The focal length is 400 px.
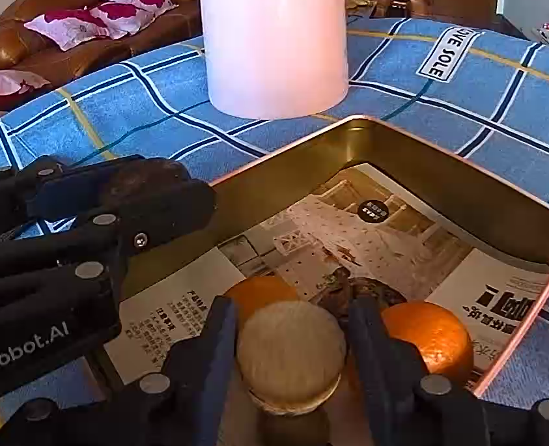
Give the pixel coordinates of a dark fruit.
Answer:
(383,294)

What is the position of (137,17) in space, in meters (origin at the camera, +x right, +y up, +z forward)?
(-0.903, 1.310, 2.233)

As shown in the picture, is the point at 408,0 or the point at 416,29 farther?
the point at 408,0

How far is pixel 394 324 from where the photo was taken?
12.8cm

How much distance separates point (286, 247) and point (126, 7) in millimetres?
2685

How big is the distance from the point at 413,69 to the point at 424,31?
58mm

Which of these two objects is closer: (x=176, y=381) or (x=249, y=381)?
(x=176, y=381)

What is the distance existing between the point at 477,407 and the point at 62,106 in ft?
1.307

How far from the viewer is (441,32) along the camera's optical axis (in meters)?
0.356

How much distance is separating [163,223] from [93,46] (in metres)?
2.122

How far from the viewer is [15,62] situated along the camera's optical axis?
1.758 metres

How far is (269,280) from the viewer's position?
0.162m

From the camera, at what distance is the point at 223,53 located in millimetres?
322

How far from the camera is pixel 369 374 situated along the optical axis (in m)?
0.088

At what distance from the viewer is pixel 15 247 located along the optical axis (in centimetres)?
8.8

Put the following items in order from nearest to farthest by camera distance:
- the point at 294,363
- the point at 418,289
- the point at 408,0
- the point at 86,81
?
the point at 294,363 → the point at 418,289 → the point at 86,81 → the point at 408,0

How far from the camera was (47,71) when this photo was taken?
1.607 metres

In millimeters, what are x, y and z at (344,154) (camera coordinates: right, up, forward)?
(45, 44, 252)
